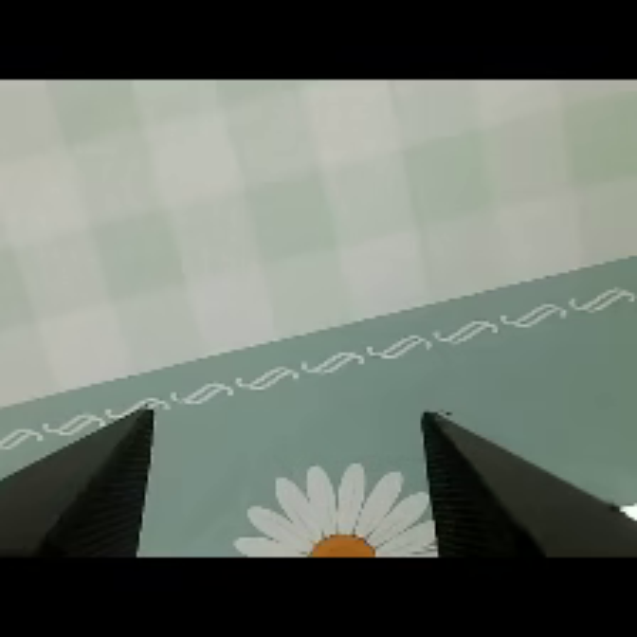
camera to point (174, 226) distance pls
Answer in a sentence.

Point (174, 226) lies at roughly 33.8 cm from the camera.

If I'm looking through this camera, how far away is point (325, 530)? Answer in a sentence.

From the lens, point (325, 530) is about 37.3 cm away.

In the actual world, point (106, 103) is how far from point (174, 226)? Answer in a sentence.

Point (106, 103) and point (174, 226) are 6.5 cm apart.

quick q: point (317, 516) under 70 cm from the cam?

yep

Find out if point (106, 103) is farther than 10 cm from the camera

yep

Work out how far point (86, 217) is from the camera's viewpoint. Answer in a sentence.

Measured from the camera, point (86, 217) is 33.7 cm away.

